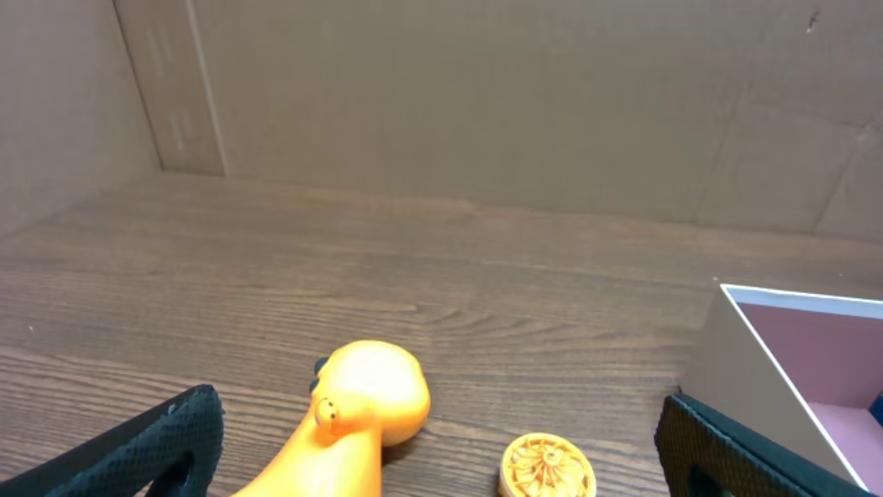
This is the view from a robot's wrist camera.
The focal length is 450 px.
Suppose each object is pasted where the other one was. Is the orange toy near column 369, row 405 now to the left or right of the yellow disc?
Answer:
right
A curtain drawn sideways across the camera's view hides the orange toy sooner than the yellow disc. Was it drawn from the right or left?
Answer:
left
